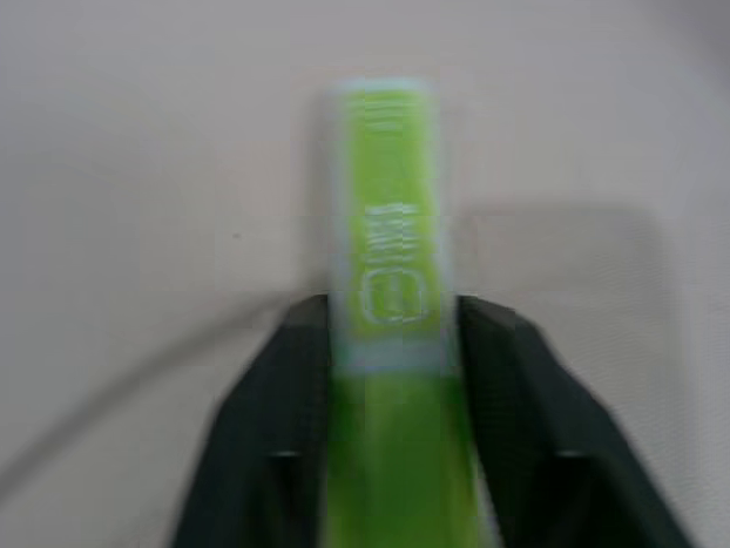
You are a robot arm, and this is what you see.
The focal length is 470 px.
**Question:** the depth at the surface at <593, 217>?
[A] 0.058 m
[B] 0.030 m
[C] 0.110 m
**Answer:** C

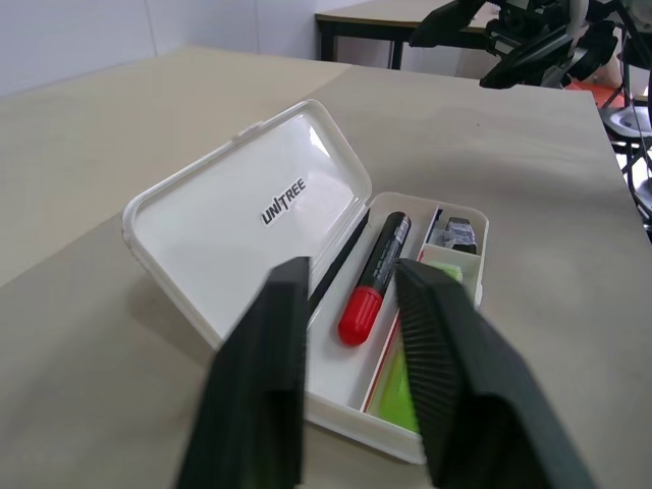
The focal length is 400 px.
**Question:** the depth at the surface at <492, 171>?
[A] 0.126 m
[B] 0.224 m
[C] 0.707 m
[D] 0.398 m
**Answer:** D

